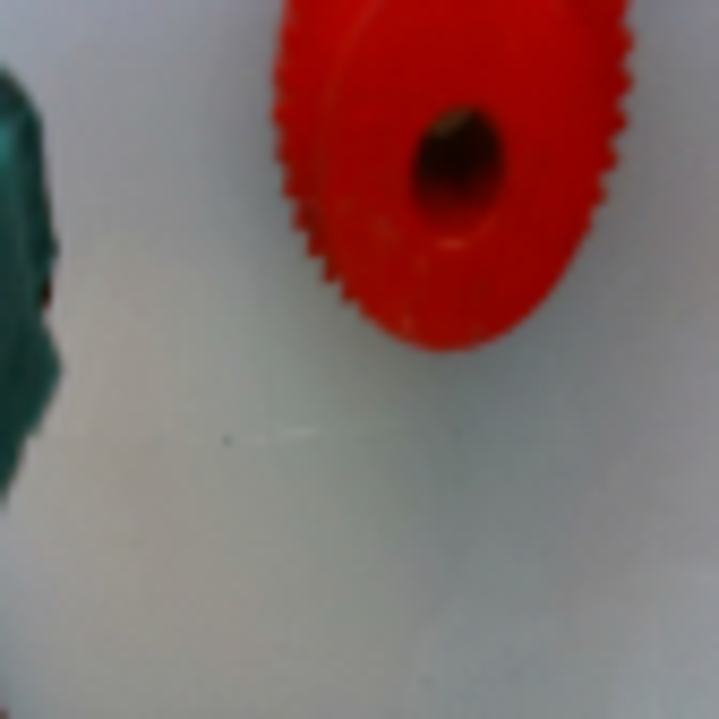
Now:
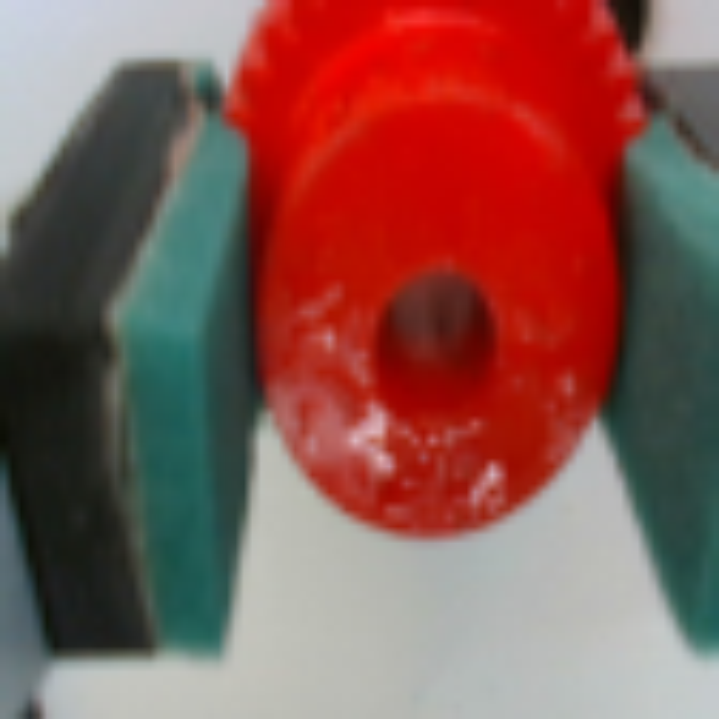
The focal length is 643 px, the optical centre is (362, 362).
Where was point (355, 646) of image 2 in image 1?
[237, 638]
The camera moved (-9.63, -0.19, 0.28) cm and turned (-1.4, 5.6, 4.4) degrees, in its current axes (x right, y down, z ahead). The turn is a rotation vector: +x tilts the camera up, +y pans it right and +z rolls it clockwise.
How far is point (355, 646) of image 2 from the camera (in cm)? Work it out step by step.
Match in image 1: (237, 638)
Lens distortion: too large to triangulate
Depth ≈ 36.6 cm
